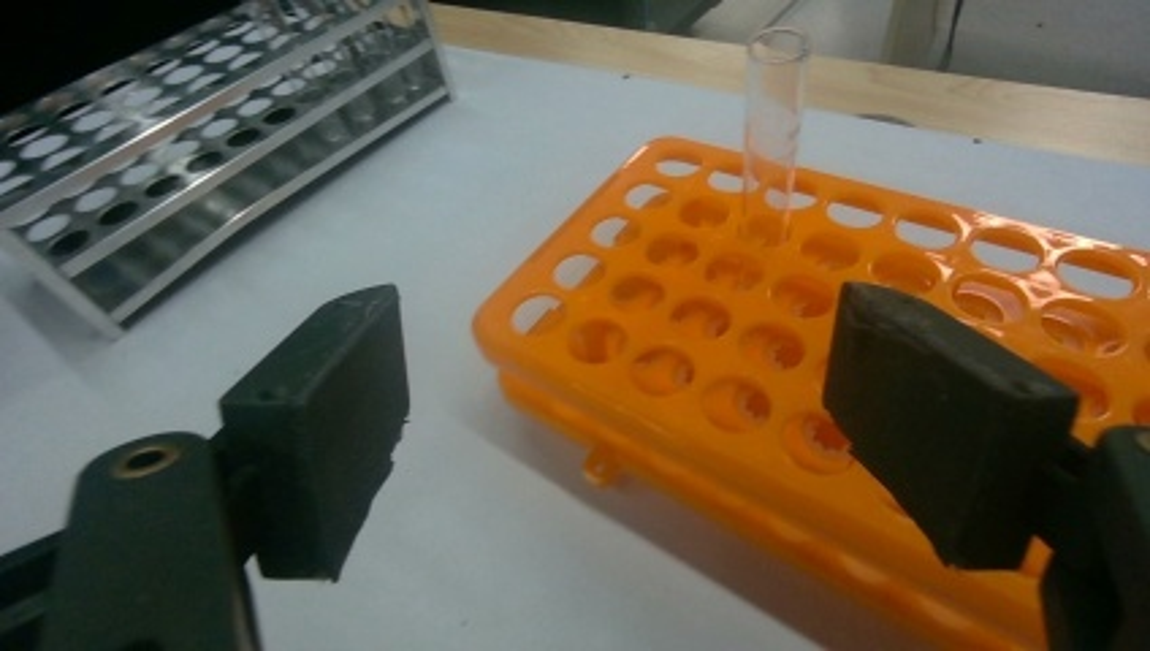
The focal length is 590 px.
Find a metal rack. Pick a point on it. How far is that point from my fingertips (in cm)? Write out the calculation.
Where the fingertips would meet: pixel (620, 359), depth: about 11.2 cm
Metal rack: pixel (166, 147), depth: about 28.8 cm
Forward = object depth - fingertip depth = 28.8 - 11.2 = 17.6 cm
Right of the fingertips: about -21.0 cm
Down from the fingertips: about -9.4 cm
Distance = sqrt(forward^2 + right^2 + down^2) = sqrt(17.6^2 + (-21.0)^2 + (-9.4)^2) = 29.0 cm
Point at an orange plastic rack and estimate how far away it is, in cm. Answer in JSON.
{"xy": [652, 329], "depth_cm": 17.6}
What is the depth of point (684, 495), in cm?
17.5
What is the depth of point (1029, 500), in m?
0.07
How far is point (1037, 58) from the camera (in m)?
1.57
